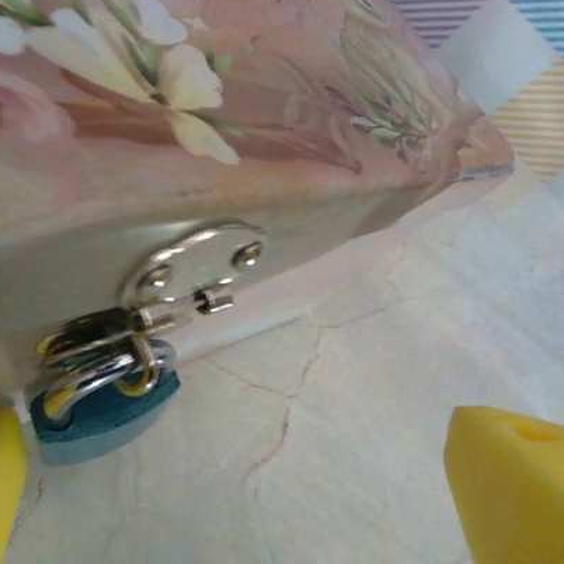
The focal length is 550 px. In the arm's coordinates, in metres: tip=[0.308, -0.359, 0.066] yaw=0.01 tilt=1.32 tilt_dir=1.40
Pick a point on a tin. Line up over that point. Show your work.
Tin: at (212, 75)
Going straight down, the gripper lands at: (115, 515)
Error right in the image ≈ -0.031 m (measured in the arm's xy plane; from this camera angle, the point appears right of the landing spot)
Error up in the image ≈ 0.031 m
Image right, in the arm's axes = (cos(yaw), sin(yaw)) = (cos(0.01), sin(0.01)) = (1.000, 0.010)
Image up, in the arm's axes = (-sin(yaw), cos(yaw)) = (-0.010, 1.000)
Move = error right * image right + error up * image up = -0.031 * (1.000, 0.010) + 0.031 * (-0.010, 1.000) = (-0.031, 0.031) m
Target = tip + move = (0.308, -0.359) + (-0.031, 0.031) = (0.277, -0.328) m
Distance to move = sqrt((-0.031)^2 + 0.031^2) = 0.044 m
Lined up already (within 0.02 m)? 0.044 >= 0.02, so no
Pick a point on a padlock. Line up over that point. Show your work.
Padlock: at (110, 414)
Going straight down, the gripper lands at: (115, 515)
Error right in the image ≈ -0.020 m
Error up in the image ≈ 0.000 m
Image right, in the arm's axes = (cos(yaw), sin(yaw)) = (cos(0.01), sin(0.01)) = (1.000, 0.010)
Image up, in the arm's axes = (-sin(yaw), cos(yaw)) = (-0.010, 1.000)
Move = error right * image right + error up * image up = -0.020 * (1.000, 0.010) + 0.000 * (-0.010, 1.000) = (-0.020, 0.000) m
Target = tip + move = (0.308, -0.359) + (-0.020, 0.000) = (0.288, -0.359) m
Distance to move = sqrt((-0.020)^2 + 0.000^2) = 0.02000 m
Lined up already (within 0.02 m)? 0.02000 >= 0.02, so no
